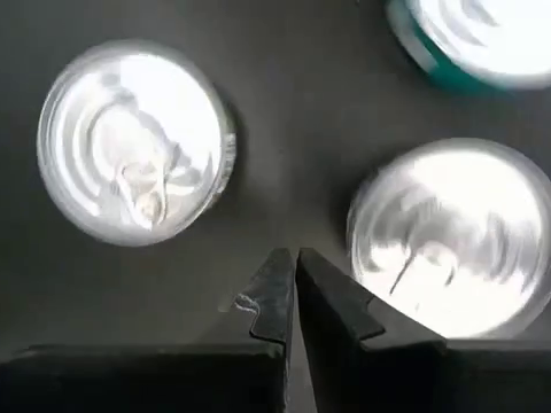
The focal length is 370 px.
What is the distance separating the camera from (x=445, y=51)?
0.482 feet

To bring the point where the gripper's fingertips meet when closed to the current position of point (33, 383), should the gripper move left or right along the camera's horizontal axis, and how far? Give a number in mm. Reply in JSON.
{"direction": "left", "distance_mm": 31}

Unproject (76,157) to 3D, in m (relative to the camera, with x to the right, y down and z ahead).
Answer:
(-0.090, -0.022, 0.165)

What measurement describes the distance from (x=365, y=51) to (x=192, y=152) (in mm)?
95

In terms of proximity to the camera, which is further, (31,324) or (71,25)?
(31,324)

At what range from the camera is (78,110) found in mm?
162

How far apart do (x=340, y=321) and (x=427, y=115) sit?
5.68 inches

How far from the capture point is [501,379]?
0.036m

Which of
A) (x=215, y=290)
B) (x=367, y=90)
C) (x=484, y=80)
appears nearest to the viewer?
(x=484, y=80)

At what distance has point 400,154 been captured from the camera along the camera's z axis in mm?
183

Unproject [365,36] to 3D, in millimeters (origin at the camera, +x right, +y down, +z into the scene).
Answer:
(43, -81, 177)

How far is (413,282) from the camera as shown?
16.0 cm

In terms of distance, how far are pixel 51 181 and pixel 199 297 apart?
0.308 ft

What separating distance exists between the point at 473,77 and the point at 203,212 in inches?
5.45

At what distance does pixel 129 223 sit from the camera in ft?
0.547

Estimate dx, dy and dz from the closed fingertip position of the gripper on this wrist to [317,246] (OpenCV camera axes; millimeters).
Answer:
(13, 3, 85)

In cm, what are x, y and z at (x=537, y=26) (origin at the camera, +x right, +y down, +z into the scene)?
(9.9, -6.8, 14.1)

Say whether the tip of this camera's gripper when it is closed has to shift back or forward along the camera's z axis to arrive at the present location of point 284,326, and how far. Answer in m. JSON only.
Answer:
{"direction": "back", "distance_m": 0.045}

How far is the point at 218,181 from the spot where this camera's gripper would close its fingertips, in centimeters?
7.2

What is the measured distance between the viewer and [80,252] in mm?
207

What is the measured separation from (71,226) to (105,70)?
0.304 ft

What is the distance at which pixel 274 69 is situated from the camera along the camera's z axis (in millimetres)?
183

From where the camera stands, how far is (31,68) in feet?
0.636

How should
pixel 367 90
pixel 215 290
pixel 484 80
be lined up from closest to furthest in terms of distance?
pixel 484 80 < pixel 367 90 < pixel 215 290

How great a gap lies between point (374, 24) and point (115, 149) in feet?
0.437

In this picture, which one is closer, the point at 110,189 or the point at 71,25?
the point at 110,189

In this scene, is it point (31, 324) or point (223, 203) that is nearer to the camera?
point (223, 203)
